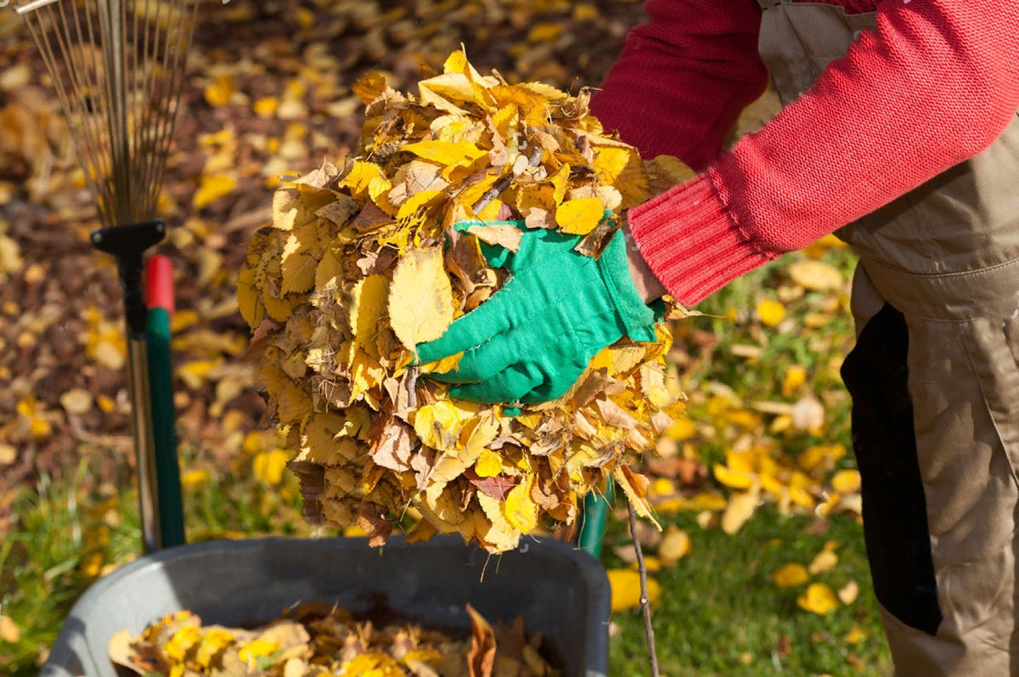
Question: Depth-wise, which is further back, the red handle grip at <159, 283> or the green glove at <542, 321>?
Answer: The red handle grip is farther.

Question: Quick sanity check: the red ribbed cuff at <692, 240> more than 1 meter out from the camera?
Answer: yes

